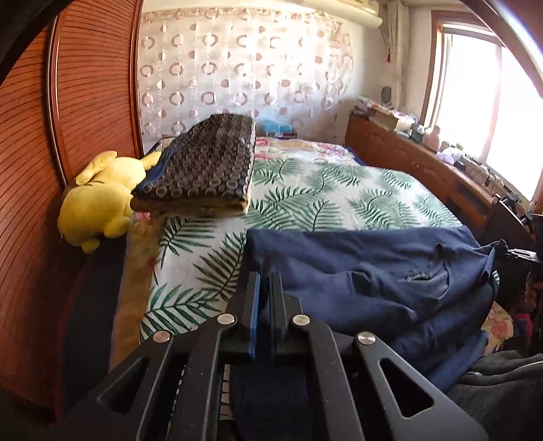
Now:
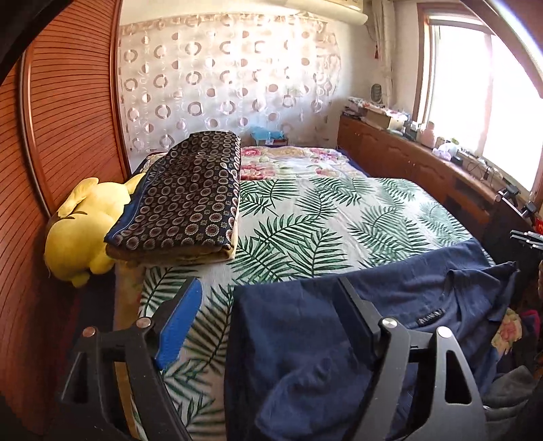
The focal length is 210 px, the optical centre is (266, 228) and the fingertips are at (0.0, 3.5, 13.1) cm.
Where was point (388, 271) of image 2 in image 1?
[382, 235]
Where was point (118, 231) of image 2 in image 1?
[148, 183]
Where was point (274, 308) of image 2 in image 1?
[280, 249]
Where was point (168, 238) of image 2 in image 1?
[194, 188]
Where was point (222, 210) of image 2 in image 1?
[241, 171]
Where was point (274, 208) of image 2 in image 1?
[282, 181]
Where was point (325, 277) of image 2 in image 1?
[324, 232]
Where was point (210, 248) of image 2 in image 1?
[228, 200]
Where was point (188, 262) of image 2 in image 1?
[207, 213]
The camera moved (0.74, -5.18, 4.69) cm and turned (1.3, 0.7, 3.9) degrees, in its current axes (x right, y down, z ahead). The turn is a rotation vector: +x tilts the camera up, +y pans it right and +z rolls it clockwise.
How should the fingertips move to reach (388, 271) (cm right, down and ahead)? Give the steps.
Match in image 1: (382, 235)
Lens distortion: too large to triangulate
Depth ~ 23.7 cm
Right of the camera ~ 16.0 cm
Down from the camera ~ 5.6 cm
From the fingertips = (right, down, depth) - fingertips = (16.0, 5.6, 23.7) - (0.0, 3.5, 13.1) = (16.0, 2.1, 10.6) cm
Would closing now pinch that exact spot? no
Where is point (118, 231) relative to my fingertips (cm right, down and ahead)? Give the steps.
Match in image 1: (148, 183)
Lens distortion: too large to triangulate
Depth ~ 22.2 cm
Right of the camera ~ -19.0 cm
Down from the camera ~ 0.4 cm
From the fingertips = (right, down, depth) - fingertips = (-19.0, 0.4, 22.2) - (0.0, 3.5, 13.1) = (-19.0, -3.1, 9.1) cm
Would closing now pinch that exact spot? no
